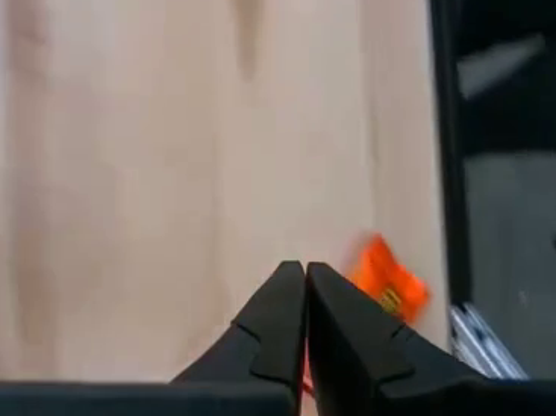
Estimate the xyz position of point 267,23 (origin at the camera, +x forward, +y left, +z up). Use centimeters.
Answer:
(24.0, 0.5, 9.1)

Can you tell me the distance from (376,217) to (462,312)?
0.272 feet

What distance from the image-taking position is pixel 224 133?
227 millimetres

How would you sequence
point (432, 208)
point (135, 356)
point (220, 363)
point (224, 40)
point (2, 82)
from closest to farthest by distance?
point (220, 363) < point (2, 82) < point (135, 356) < point (224, 40) < point (432, 208)

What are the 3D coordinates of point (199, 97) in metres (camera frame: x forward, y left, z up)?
(0.222, 0.036, 0.050)

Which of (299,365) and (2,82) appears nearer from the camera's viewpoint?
(299,365)

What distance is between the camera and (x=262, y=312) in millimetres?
78

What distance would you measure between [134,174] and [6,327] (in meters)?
0.08

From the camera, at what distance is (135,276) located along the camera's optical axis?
0.674 feet

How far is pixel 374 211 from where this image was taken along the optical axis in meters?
0.27

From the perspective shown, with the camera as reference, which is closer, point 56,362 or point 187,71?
point 56,362

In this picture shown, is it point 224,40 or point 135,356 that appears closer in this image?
point 135,356

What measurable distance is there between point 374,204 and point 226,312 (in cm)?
10.1

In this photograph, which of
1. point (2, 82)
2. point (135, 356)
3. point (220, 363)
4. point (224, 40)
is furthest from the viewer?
point (224, 40)

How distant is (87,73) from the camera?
19.8cm

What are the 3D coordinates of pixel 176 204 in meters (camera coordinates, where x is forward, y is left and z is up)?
(0.215, 0.045, 0.001)

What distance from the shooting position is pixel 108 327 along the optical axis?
19.9cm

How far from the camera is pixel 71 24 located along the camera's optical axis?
7.71 inches

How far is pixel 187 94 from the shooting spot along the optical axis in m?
0.22

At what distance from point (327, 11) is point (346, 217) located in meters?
0.11

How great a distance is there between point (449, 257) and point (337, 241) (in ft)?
0.26

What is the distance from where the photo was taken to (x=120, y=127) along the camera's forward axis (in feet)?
0.67

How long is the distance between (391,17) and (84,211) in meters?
0.20
